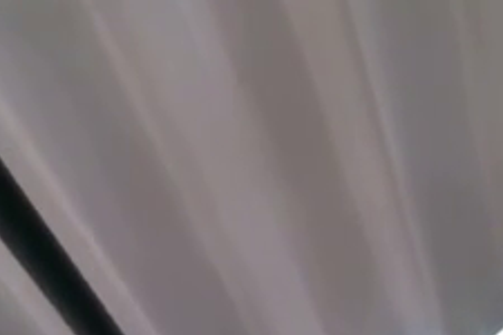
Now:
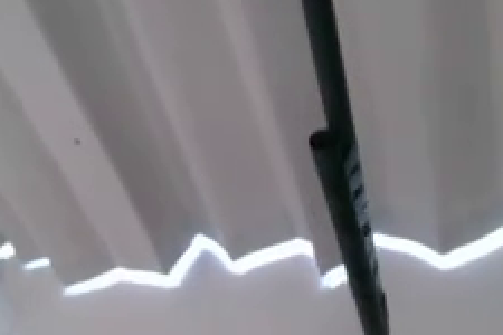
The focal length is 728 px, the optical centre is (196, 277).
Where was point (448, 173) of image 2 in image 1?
[335, 313]
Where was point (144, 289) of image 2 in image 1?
out of view
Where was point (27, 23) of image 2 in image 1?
out of view
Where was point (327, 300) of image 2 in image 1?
out of view
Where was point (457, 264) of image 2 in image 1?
out of view
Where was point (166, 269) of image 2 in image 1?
out of view
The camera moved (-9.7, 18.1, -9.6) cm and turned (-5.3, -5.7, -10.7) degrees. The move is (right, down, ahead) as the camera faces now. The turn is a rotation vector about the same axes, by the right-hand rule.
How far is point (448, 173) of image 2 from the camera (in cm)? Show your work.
Match in image 1: (335, 313)
Lens distortion: small
With the camera's turn undone = (335, 313) rotated by (5.3, 5.7, 10.7) degrees = (408, 279)
Shift in y = 279 − 173 = 106 px
Pixels from centre = 279 − 277 = 2 px
Depth = (focal length × move down − pixels from centre × move ahead) ÷ shift = (728 × 18.1 − 2 × (-9.6)) ÷ 106 = (13176.8 − (-19.2)) ÷ 106 = 13196 ÷ 106 = 124.5 cm
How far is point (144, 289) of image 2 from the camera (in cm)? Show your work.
Match in image 1: out of view, so can't triangulate
Depth ≈ 150.7 cm
